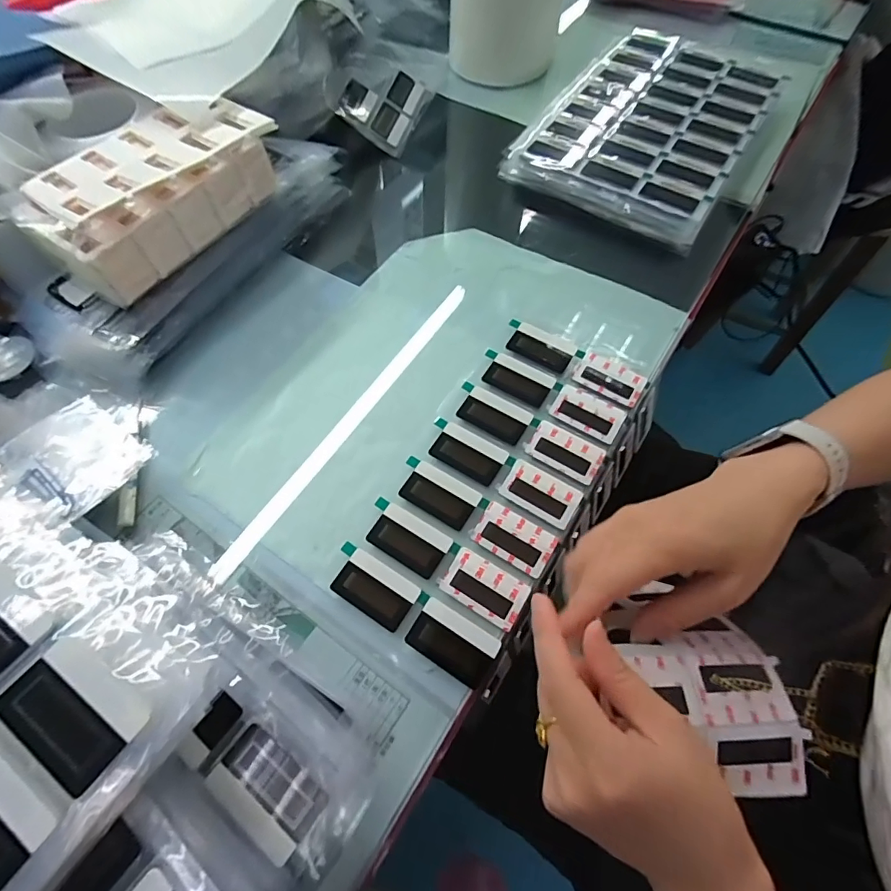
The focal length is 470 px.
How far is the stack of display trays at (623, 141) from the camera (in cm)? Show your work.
Edge pixels: (509, 145), (703, 226)
Real size ~ 23.5 cm
Apparent size = sqrt((703 - 509)**2 + (226 - 145)**2) = 210 px
Distance = focal length * real size / apparent size = 470 * 23.5 / 210 = 52.6 cm
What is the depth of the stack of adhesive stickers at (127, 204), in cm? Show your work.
Edge pixels: (59, 263), (260, 113)
Real size ~ 21.2 cm
Apparent size = sqrt((260 - 59)**2 + (263 - 113)**2) = 251 px
Distance = focal length * real size / apparent size = 470 * 21.2 / 251 = 39.7 cm
